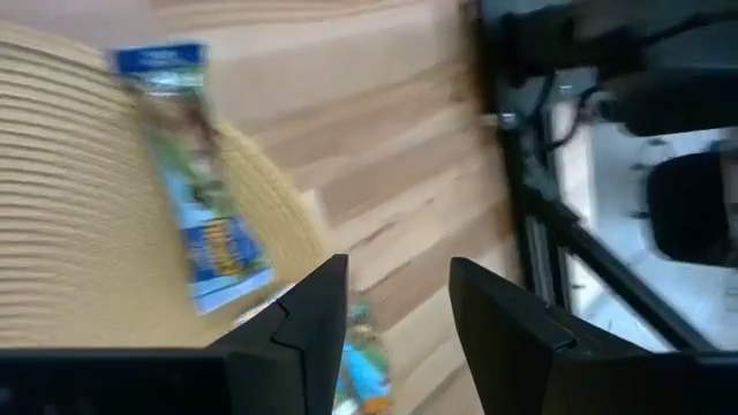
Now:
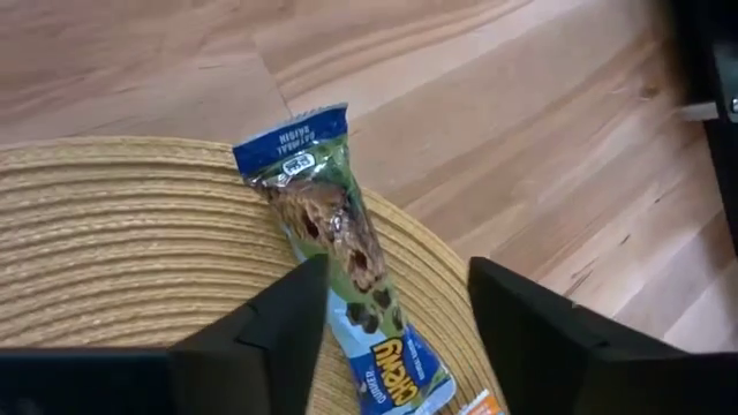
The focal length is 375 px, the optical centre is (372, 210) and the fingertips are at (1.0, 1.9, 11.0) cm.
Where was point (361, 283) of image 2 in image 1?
[201, 169]
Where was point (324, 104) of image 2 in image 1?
[195, 42]
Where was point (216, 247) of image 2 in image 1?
[83, 128]
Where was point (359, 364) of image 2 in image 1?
[186, 235]
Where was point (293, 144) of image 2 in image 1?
[162, 61]
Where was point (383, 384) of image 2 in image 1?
[206, 255]
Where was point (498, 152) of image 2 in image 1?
[334, 113]
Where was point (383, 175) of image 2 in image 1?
[238, 108]
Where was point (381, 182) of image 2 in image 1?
[235, 112]
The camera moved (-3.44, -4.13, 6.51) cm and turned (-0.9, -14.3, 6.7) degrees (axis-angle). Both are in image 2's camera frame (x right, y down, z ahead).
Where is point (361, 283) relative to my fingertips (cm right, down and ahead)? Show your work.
Same point in image 1: (201, 169)
Lens distortion: small
Without the rotation = (201, 169) rotated by (0.9, 14.3, -6.7) degrees = (301, 180)
Parallax in y = 180 - 283 = -103 px
Pixels from centre = 180 - 210 = -30 px
Depth = (focal length · move down - pixels from centre · move ahead) / parallax = (375 · (-4.13) - (-30) · 6.51) / (-103) = (-1548.75 - (-195.3)) / (-103) = -1353.45 / (-103) = 13.1 cm
Right of the camera = (x - centre x) · depth / focal length = (361 - 372) · 13.1 / 375 = -0.4 cm
Down from the camera = (y - centre y) · depth / focal length = (283 - 210) · 13.1 / 375 = 2.6 cm
Offset = (right, down, depth) - fingertips = (-0.4, 2.6, 13.1) - (1.0, 1.9, 11.0) = (-1.4, 0.7, 2.1) cm
Would closing now pinch that exact spot? no
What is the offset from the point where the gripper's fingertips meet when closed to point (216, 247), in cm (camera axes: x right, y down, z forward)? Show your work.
Same point in image 1: (83, 128)
Lens distortion: small
Without the rotation = (83, 128) rotated by (0.9, 14.3, -6.7) degrees = (203, 158)
Parallax in y = 158 - 247 = -89 px
Pixels from centre = 158 - 210 = -52 px
Depth = (focal length · move down - pixels from centre · move ahead) / parallax = (375 · (-4.13) - (-52) · 6.51) / (-89) = (-1548.75 - (-338.52)) / (-89) = -1210.23 / (-89) = 13.6 cm
Right of the camera = (x - centre x) · depth / focal length = (216 - 372) · 13.6 / 375 = -5.7 cm
Down from the camera = (y - centre y) · depth / focal length = (247 - 210) · 13.6 / 375 = 1.3 cm
Offset = (right, down, depth) - fingertips = (-5.7, 1.3, 13.6) - (1.0, 1.9, 11.0) = (-6.7, -0.6, 2.6) cm
Would closing now pinch that exact spot? no
